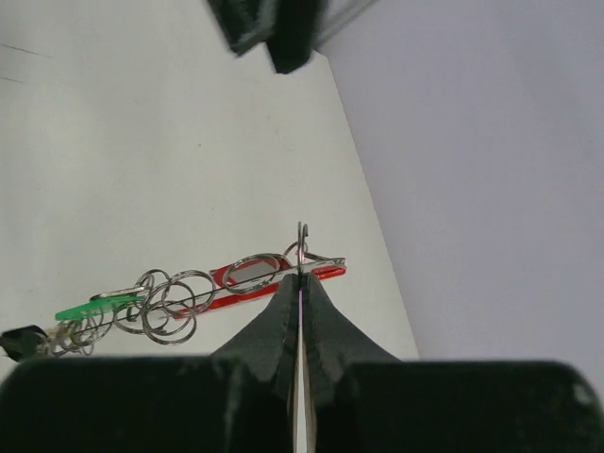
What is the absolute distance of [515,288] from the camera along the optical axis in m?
0.69

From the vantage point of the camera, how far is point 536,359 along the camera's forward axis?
2.207ft

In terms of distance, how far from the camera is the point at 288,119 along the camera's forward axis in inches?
29.89

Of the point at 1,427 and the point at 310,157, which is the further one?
the point at 310,157

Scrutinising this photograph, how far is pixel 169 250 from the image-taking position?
0.49m

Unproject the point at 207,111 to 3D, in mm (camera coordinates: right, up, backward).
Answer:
(-142, 172, -612)

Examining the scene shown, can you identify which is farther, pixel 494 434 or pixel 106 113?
pixel 106 113

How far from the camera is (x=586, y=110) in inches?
24.38

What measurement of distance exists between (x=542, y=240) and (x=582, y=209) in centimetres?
7.5

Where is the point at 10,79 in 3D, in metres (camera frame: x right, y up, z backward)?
(-0.302, 0.152, -0.420)

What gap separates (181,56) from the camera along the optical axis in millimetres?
610

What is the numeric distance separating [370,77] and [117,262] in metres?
0.67

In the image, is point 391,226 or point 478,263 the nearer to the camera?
point 478,263

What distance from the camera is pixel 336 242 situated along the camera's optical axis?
74.3 cm

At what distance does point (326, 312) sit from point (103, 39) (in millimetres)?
557

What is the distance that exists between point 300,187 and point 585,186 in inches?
17.74

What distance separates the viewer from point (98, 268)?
42.3 cm
